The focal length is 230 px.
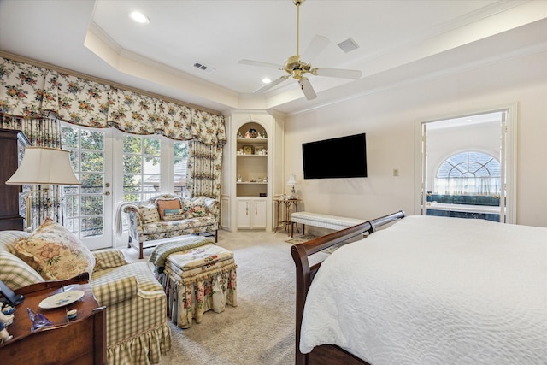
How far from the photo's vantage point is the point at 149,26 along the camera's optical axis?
2.79 meters

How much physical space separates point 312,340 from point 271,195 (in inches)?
164

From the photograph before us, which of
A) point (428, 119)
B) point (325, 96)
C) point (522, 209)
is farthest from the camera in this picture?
point (325, 96)

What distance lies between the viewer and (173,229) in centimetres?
376

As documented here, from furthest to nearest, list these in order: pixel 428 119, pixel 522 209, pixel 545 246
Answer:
pixel 428 119
pixel 522 209
pixel 545 246

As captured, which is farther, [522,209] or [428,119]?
[428,119]

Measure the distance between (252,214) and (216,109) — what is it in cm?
246

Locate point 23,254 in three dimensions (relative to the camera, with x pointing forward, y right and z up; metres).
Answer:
(1.20, -1.28, -0.37)

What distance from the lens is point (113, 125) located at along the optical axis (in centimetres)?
372

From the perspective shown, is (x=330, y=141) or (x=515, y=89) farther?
(x=330, y=141)

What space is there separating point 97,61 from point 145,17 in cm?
102

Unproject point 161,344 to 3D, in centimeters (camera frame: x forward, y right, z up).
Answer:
(156, -75, -109)

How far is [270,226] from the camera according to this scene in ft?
16.9

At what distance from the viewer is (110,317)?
1.33 meters

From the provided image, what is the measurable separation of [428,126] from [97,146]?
7.64 metres

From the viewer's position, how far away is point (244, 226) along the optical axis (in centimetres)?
513

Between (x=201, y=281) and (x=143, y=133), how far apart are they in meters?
3.18

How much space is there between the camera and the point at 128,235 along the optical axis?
4055 millimetres

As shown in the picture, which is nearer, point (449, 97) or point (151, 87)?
point (449, 97)

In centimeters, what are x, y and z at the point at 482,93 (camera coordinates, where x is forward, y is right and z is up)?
(307, 275, 117)

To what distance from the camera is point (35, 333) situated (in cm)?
76

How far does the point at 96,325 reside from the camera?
2.90 ft

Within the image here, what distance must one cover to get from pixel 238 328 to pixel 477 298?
1.60 metres
